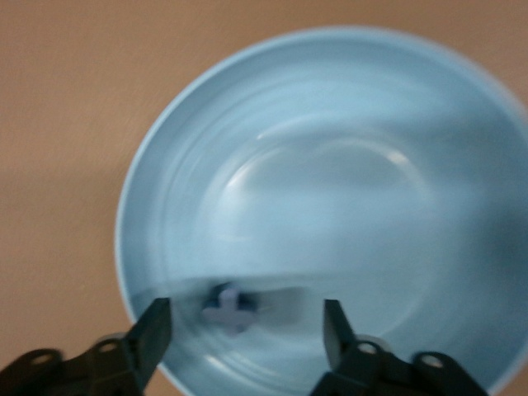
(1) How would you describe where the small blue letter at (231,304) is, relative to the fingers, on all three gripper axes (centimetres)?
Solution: Left: 0.8 cm, up: 0.8 cm and forward: 0.4 cm.
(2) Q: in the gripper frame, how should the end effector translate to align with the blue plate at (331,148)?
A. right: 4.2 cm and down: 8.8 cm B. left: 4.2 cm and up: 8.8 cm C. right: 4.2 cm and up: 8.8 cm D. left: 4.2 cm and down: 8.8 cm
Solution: C
